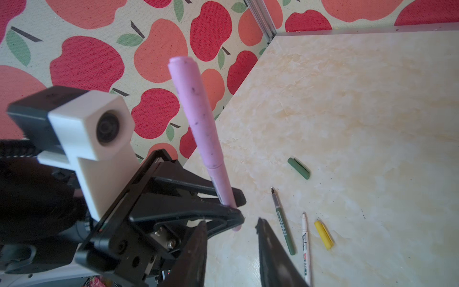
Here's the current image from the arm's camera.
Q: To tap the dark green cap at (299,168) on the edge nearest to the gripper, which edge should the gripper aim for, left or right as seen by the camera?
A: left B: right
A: A
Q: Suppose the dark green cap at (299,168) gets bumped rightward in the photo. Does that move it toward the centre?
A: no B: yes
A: A
